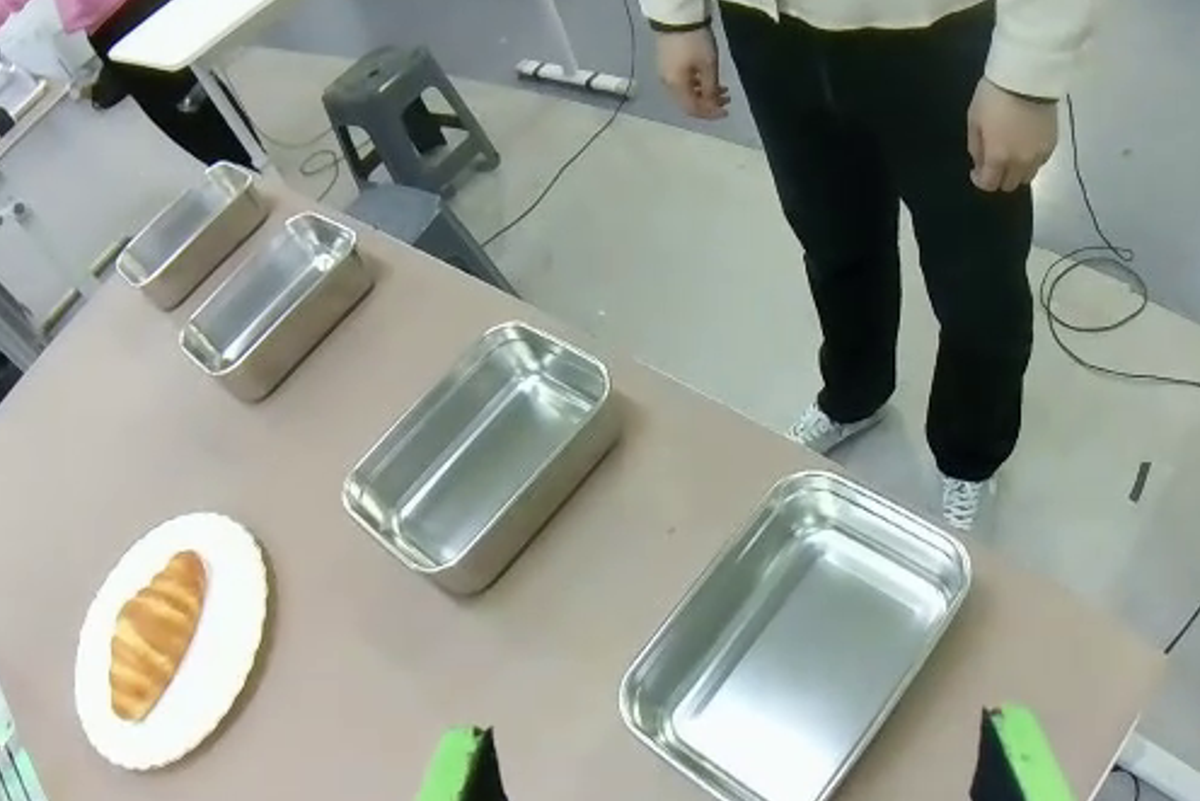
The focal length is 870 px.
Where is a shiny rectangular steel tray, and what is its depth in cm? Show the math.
Pixel: (780, 664)
Opposite edges: (693, 780), (899, 505)
Size in the image = √((899 - 693)² + (780 - 505)²) = 344 px
Actual size ≈ 19.2 cm
Distance = focal length × actual size / size in the image = 870 × 19.2 / 344 = 48.6 cm
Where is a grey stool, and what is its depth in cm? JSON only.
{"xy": [378, 100], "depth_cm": 195.0}
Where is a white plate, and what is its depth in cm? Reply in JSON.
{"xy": [199, 698], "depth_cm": 56.5}
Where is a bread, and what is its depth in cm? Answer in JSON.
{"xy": [156, 625], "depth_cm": 58.3}
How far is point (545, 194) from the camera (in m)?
2.284
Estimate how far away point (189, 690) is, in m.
0.571
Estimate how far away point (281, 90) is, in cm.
315.5
